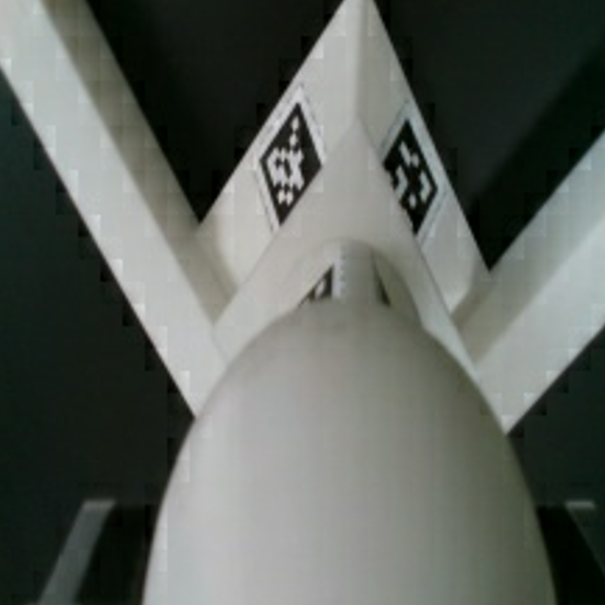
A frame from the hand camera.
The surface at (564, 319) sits 15.5cm from the camera.
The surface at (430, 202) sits 16.7cm from the camera.
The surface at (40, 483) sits 22.2cm from the camera.
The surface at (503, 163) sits 17.6cm from the camera.
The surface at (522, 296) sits 16.0cm from the camera.
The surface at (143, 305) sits 16.6cm from the camera.
